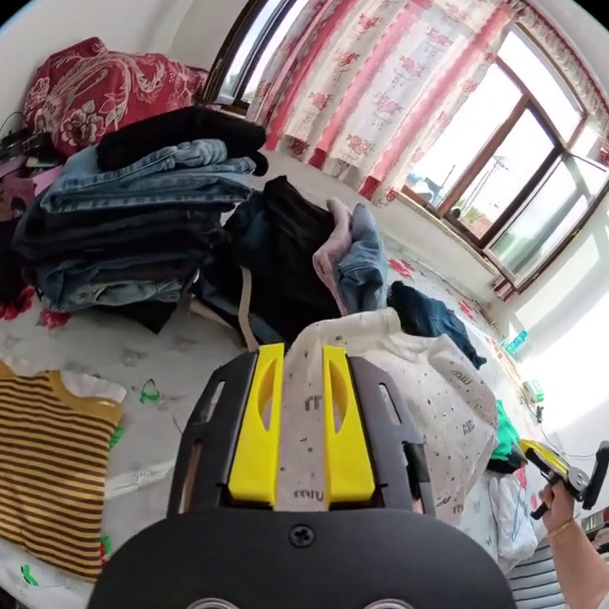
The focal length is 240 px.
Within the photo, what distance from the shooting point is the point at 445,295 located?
1.872 m

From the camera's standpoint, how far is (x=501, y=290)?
82.36 inches

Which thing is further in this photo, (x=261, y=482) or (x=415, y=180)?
(x=415, y=180)

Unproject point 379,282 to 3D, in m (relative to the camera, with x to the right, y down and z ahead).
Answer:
(0.136, -0.042, 0.434)

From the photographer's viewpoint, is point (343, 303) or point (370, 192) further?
point (370, 192)

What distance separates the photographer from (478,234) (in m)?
2.183

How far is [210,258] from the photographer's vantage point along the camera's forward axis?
521 mm

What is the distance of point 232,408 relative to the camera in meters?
0.079

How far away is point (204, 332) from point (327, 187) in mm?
1505

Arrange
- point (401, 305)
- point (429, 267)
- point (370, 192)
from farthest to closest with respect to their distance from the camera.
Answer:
point (429, 267) → point (370, 192) → point (401, 305)

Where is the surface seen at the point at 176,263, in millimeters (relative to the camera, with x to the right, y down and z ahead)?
(-270, -94, 479)

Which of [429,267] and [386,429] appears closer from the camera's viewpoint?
[386,429]

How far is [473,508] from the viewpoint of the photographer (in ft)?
1.601

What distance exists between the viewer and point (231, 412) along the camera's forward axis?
77 mm

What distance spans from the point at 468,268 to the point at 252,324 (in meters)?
2.380

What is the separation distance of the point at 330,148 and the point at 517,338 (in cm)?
232.9

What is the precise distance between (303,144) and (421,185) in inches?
44.41

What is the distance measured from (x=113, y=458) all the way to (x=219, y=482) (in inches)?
18.22

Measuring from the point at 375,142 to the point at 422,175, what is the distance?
0.641 meters

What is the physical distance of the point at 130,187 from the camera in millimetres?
330

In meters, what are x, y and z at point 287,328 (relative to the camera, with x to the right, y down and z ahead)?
(-0.042, 0.058, 0.589)

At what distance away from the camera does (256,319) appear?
57.6cm

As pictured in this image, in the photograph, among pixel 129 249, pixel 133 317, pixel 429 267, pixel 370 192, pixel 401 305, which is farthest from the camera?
pixel 429 267
